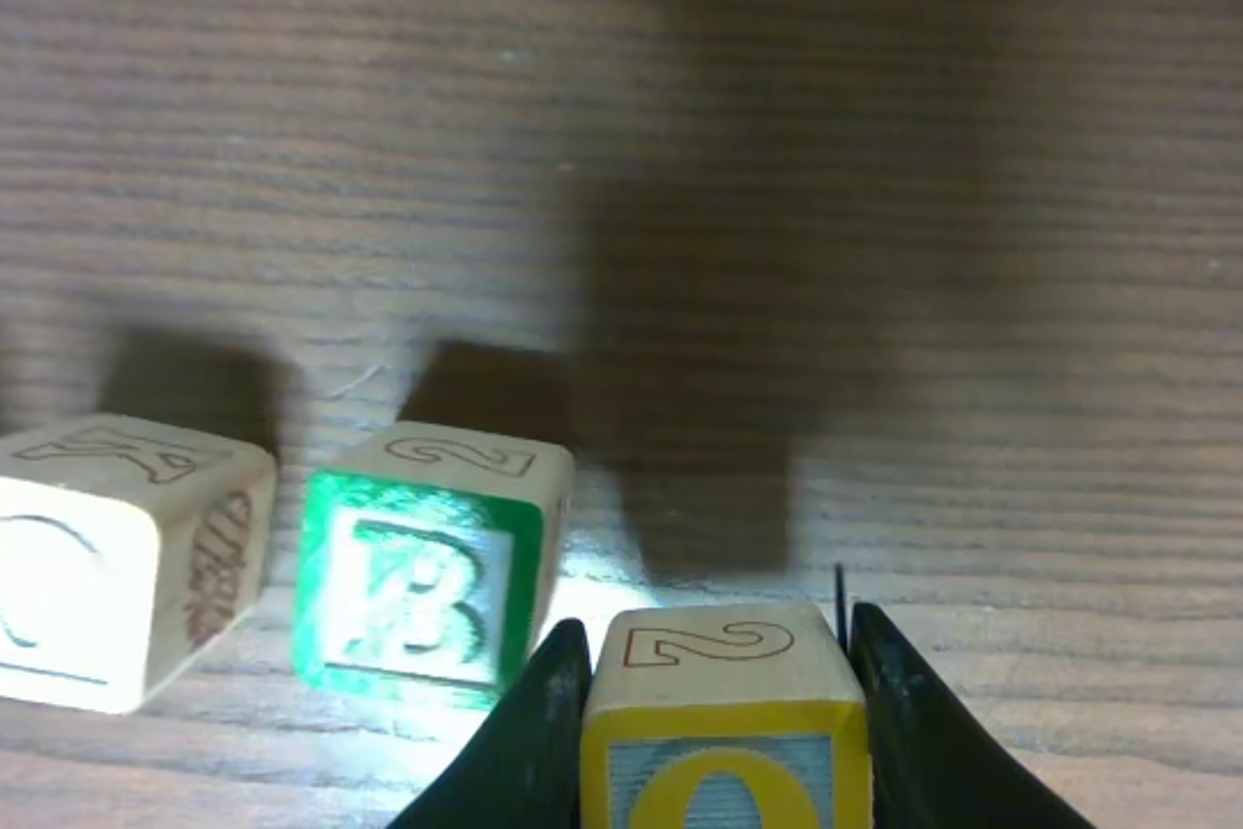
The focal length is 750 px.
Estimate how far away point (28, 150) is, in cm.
11.2
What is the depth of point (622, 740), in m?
0.074
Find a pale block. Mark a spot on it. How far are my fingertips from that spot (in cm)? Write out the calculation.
Where the fingertips would meet: at (702, 685), depth ≈ 9.5 cm
Pale block: at (120, 498), depth ≈ 9.2 cm
Ahead = object depth - fingertip depth = 9.2 - 9.5 = -0.3 cm
Right of the fingertips ≈ -7.3 cm
Down from the fingertips ≈ -2.4 cm
Straight-line distance = √(ahead² + right² + down²) = √((-0.3)² + (-7.3)² + (-2.4)²) = 7.7 cm
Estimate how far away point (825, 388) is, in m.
0.124
